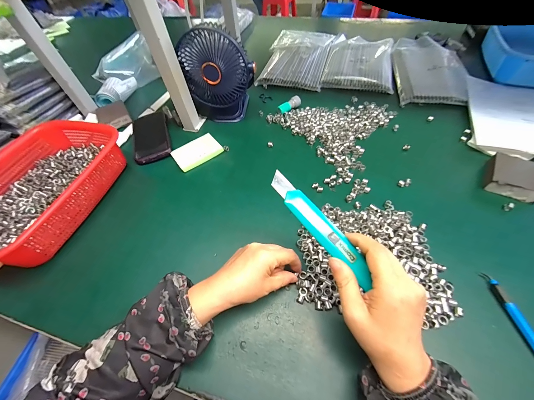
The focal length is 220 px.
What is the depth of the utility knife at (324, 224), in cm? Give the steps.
Edges: (273, 177), (371, 281)
Physical size across the view ≈ 15.2 cm
Size in the image = √((371 − 273)² + (281 − 177)²) = 143 px
Depth = focal length × physical size / size in the image = 220 × 15.2 / 143 = 23.4 cm
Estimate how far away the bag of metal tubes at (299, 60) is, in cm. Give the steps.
Edges: (255, 85), (335, 36)
Physical size across the view ≈ 29.3 cm
Size in the image = √((335 − 255)² + (85 − 36)²) = 94 px
Depth = focal length × physical size / size in the image = 220 × 29.3 / 94 = 68.6 cm
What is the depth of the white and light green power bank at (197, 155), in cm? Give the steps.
Edges: (176, 163), (218, 142)
Physical size across the view ≈ 10.0 cm
Size in the image = √((218 − 176)² + (163 − 142)²) = 47 px
Depth = focal length × physical size / size in the image = 220 × 10.0 / 47 = 46.8 cm
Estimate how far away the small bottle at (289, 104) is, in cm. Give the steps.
Edges: (280, 112), (300, 98)
Physical size across the view ≈ 6.0 cm
Size in the image = √((300 − 280)² + (112 − 98)²) = 24 px
Depth = focal length × physical size / size in the image = 220 × 6.0 / 24 = 55.0 cm
